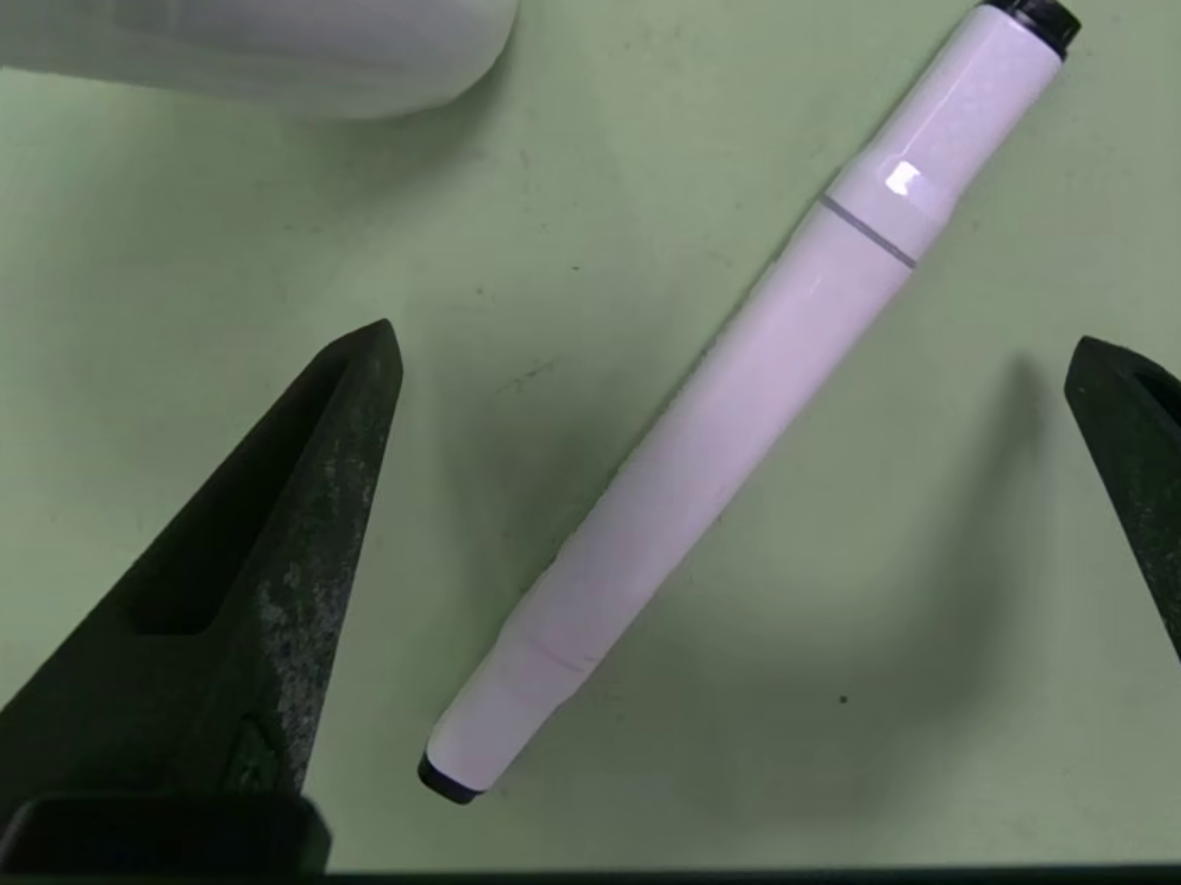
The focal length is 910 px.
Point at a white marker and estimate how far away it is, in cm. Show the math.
Pixel: (742, 390)
Edges: (701, 359), (787, 426)
Apparent span = sqrt((787 - 701)^2 + (426 - 359)^2) = 109 px
True span ≈ 1.6 cm
Depth = focal length * true span / apparent span = 910 * 1.6 / 109 = 13.4 cm
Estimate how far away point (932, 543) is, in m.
0.151
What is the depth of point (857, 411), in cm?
14.5
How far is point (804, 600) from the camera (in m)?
0.155
